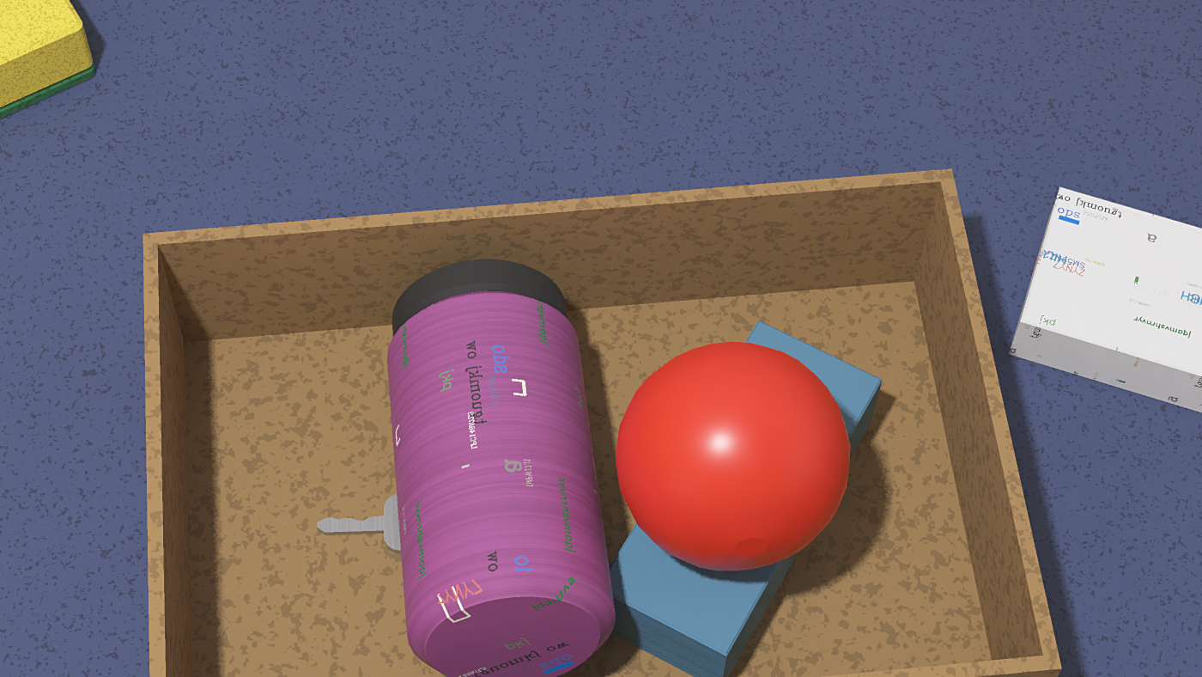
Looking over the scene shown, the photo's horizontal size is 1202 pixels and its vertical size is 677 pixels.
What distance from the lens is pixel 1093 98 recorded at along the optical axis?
0.984 metres

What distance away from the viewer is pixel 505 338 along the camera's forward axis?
2.729ft

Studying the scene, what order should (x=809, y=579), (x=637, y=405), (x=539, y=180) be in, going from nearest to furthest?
(x=637, y=405) < (x=809, y=579) < (x=539, y=180)

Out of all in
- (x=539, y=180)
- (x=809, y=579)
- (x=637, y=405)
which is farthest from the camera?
(x=539, y=180)

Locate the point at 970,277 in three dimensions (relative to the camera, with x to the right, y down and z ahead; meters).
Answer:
(0.134, -0.022, 0.851)

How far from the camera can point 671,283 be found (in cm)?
91.5

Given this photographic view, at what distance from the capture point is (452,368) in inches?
32.50

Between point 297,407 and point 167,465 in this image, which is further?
point 297,407

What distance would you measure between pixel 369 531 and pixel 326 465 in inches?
1.33

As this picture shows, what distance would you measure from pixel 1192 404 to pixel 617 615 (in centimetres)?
24.5

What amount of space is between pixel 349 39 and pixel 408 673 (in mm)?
288

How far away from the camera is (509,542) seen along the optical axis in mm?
779

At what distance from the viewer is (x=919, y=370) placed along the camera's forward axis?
2.998 feet

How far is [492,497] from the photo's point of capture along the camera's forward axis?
0.790 meters

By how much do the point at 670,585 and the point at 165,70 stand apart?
326 millimetres

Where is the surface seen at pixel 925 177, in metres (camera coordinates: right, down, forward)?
(0.121, -0.060, 0.872)

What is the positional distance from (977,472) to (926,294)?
90 mm

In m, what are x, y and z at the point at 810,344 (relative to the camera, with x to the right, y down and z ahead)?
(0.082, 0.002, 0.919)

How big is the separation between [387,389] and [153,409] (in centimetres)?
11.5

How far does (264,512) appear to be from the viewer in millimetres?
877

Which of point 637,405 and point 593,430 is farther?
point 593,430

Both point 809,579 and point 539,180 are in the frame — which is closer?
point 809,579

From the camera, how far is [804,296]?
0.929 meters
